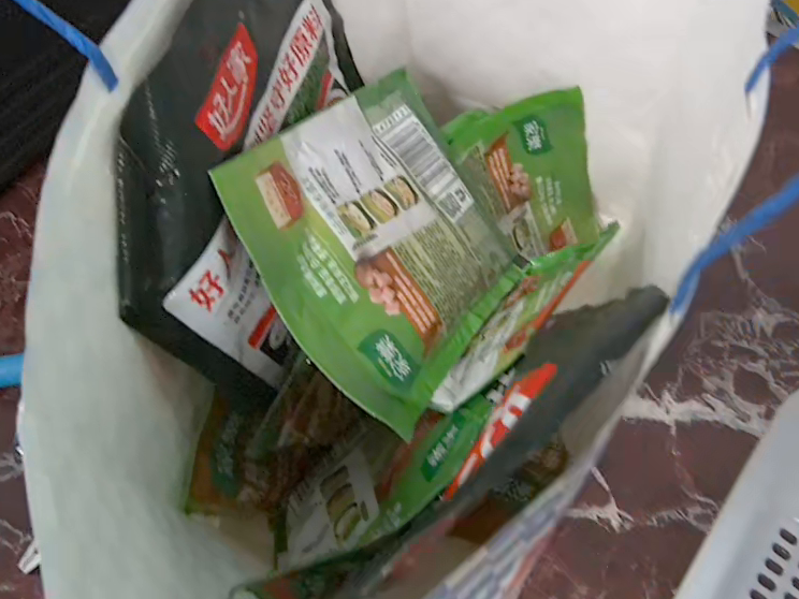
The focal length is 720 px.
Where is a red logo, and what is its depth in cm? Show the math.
Location: (223, 114)
Endpoints: (212, 141), (252, 41)
Span in pixels = √((252 - 212)² + (141 - 41)²) = 108 px
Physical span ≈ 4.2 cm
Distance from the camera = focal length · physical span / span in pixels = 720 · 4.2 / 108 = 28.0 cm
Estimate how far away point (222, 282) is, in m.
0.285
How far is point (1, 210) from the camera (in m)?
0.528
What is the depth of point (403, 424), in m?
0.314
